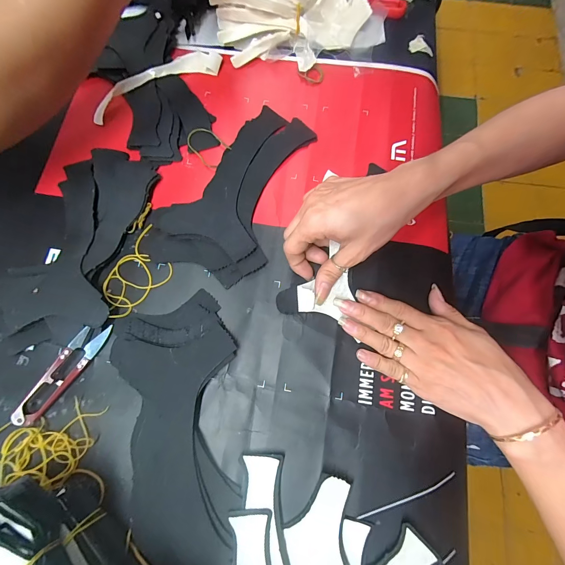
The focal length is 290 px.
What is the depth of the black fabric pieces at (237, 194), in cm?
31.4
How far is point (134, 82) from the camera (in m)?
0.342
